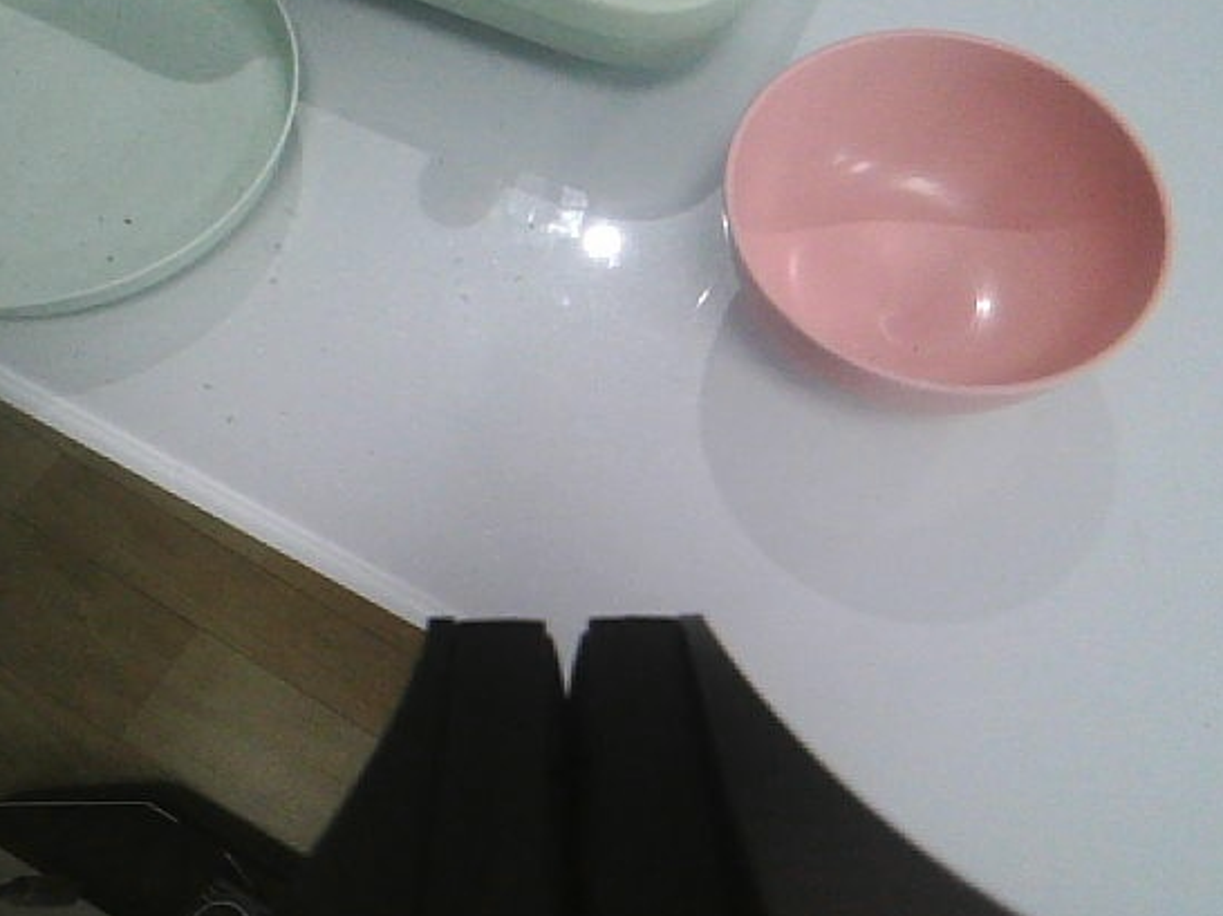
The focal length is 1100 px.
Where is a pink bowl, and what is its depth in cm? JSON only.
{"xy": [948, 211], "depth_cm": 38.5}
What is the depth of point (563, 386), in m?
0.378
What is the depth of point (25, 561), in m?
1.168
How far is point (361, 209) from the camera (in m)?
0.407
